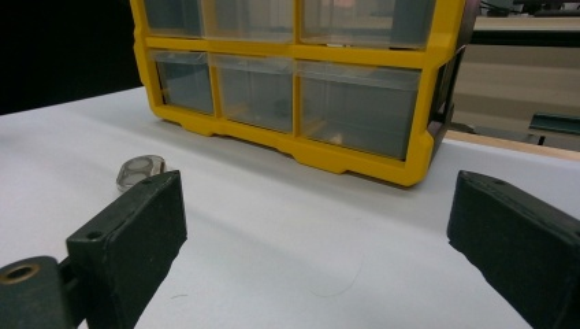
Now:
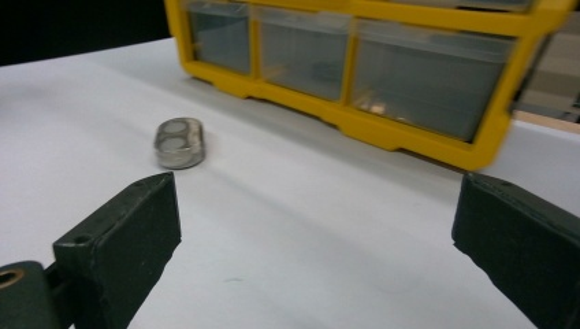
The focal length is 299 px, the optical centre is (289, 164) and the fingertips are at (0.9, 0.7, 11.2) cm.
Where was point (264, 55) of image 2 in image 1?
[225, 96]
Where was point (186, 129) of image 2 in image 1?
[149, 165]
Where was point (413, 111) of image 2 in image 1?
[355, 137]
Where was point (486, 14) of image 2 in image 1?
[395, 52]
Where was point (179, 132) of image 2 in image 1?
[142, 168]
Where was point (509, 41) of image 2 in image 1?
[417, 73]
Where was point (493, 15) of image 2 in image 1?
[399, 53]
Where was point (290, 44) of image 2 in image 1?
[250, 86]
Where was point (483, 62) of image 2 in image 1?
[400, 90]
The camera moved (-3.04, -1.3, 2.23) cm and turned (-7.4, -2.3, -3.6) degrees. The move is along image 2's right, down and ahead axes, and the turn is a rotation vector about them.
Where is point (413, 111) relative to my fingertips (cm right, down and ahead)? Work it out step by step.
Same point in image 1: (355, 137)
Lens distortion: small
Without the rotation = (355, 137) rotated by (7.4, 2.3, 3.6) degrees = (372, 102)
Shift in x = 372 − 413 = -41 px
Pixels from centre = 372 − 289 = 83 px
Depth = (focal length × move right − pixels from centre × move ahead) ÷ shift = (299 × (-3.04) − 83 × 2.23) ÷ (-41) = (-908.96 − 185.09) ÷ (-41) = -1094.05 ÷ (-41) = 26.7 cm
Right of the camera ≈ 11.2 cm
Down from the camera ≈ -4.7 cm
Offset = (right, down, depth) − fingertips = (11.2, -4.7, 26.7) − (0.9, 0.7, 11.2) = (10.3, -5.4, 15.5) cm
Between the fingers? no
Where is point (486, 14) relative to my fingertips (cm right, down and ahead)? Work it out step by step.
Same point in image 1: (395, 52)
Lens distortion: small
Without the rotation = (395, 52) rotated by (7.4, 2.3, 3.6) degrees = (424, 11)
Shift in x = 424 − 486 = -62 px
Pixels from centre = 424 − 289 = 135 px
Depth = (focal length × move right − pixels from centre × move ahead) ÷ shift = (299 × (-3.04) − 135 × 2.23) ÷ (-62) = (-908.96 − 301.05) ÷ (-62) = -1210.01 ÷ (-62) = 19.5 cm
Right of the camera ≈ 13.0 cm
Down from the camera ≈ -9.9 cm
Offset = (right, down, depth) − fingertips = (13.0, -9.9, 19.5) − (0.9, 0.7, 11.2) = (12.1, -10.6, 8.3) cm
Between the fingers? no
